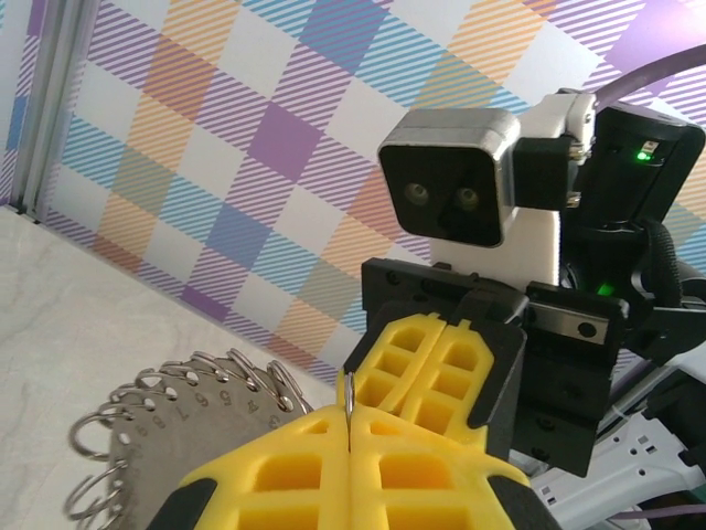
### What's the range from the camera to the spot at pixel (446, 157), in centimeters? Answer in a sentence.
The camera is separated from the spot at pixel (446, 157) by 13.3 cm.

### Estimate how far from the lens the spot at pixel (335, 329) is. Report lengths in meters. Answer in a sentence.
Along the camera's viewing axis, the spot at pixel (335, 329) is 0.760 m out.

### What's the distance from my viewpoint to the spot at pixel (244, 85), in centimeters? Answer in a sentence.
The camera is separated from the spot at pixel (244, 85) by 61.4 cm.

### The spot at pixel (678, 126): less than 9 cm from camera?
No.

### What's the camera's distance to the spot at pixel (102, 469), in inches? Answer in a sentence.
The range from the camera to the spot at pixel (102, 469) is 17.4 in.

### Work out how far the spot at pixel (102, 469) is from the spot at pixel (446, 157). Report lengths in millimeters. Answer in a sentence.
Taking depth into account, the spot at pixel (102, 469) and the spot at pixel (446, 157) are 484 mm apart.

